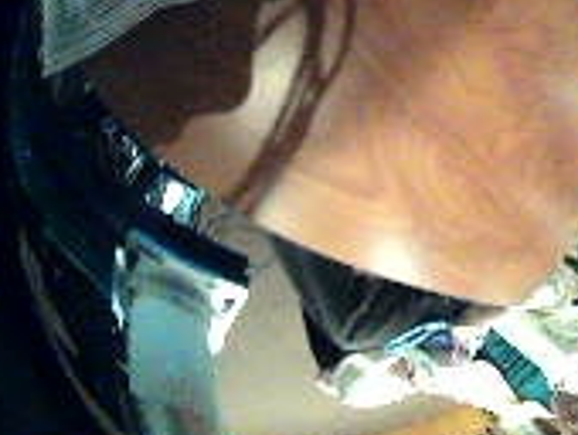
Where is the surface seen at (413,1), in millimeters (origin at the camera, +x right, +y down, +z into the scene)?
(51, -117, 99)

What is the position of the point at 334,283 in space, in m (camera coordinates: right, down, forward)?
(0.101, 0.162, 0.669)

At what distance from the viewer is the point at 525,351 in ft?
1.766

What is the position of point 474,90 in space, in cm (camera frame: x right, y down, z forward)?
(11.6, -8.5, 12.7)

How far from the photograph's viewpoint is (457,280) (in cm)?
25.7

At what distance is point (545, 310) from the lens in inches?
21.94

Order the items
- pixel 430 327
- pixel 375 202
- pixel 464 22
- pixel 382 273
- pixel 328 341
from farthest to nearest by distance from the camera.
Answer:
pixel 328 341 → pixel 430 327 → pixel 382 273 → pixel 375 202 → pixel 464 22

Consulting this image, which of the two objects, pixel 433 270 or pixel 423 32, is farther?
pixel 433 270

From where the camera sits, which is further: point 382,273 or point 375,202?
point 382,273

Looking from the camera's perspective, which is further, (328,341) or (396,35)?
(328,341)

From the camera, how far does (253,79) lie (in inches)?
5.21

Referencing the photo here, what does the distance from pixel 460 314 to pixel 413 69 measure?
718mm

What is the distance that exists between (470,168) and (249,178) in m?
0.162

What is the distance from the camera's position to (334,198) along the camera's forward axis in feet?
0.577

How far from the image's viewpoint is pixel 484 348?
0.684 m

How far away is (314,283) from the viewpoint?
691 mm

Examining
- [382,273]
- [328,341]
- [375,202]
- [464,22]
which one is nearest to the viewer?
[464,22]

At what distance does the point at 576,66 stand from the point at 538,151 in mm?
102

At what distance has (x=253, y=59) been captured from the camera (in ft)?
0.414

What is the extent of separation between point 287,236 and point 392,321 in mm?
555

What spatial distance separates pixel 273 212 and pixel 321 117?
0.223 feet

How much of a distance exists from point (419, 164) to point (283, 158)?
91 millimetres

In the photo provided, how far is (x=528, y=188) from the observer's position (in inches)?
7.35
